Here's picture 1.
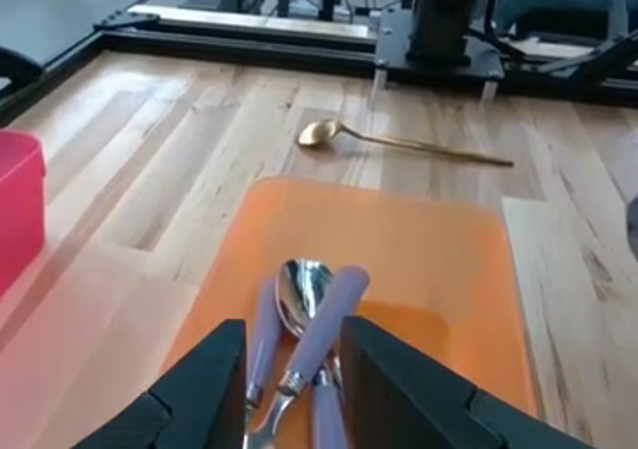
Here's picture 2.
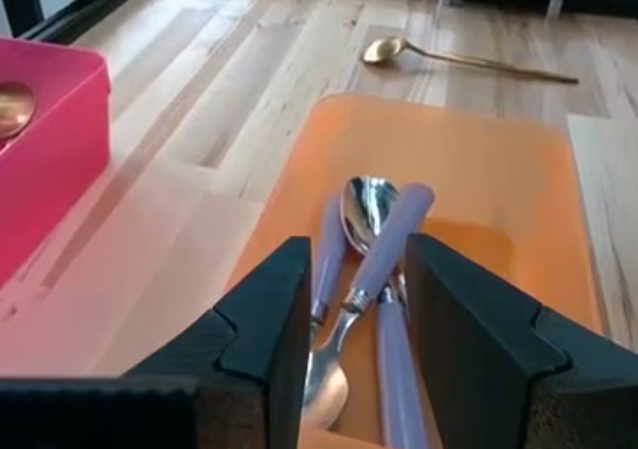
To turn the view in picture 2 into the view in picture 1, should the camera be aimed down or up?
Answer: Up.
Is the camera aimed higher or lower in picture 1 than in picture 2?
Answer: Higher.
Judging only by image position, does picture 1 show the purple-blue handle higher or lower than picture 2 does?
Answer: Lower.
